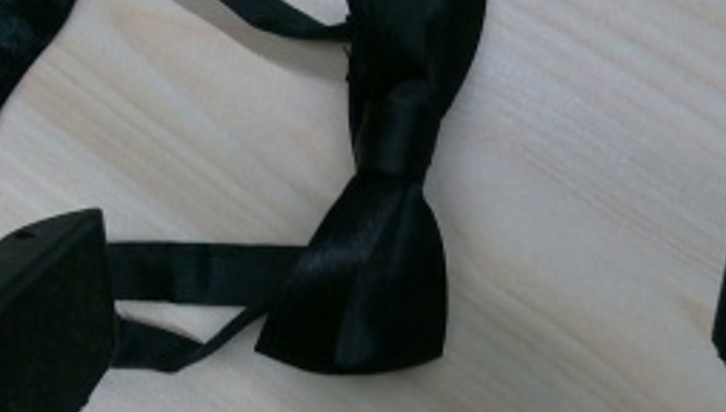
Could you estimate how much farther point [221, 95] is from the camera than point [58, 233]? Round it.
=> Approximately 7cm
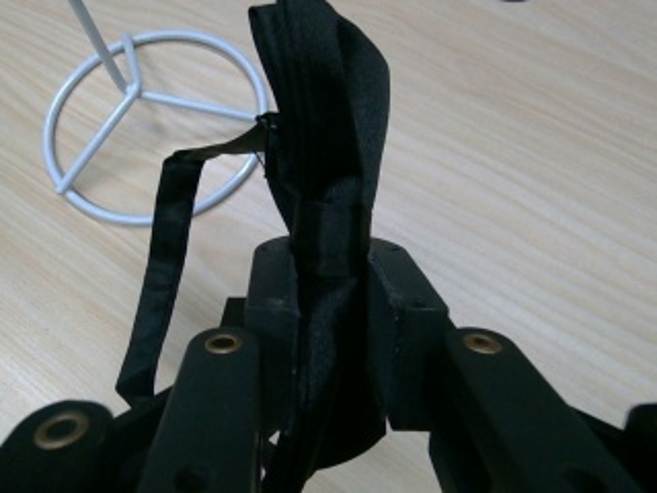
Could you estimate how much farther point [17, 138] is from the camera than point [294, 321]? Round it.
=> Approximately 18cm
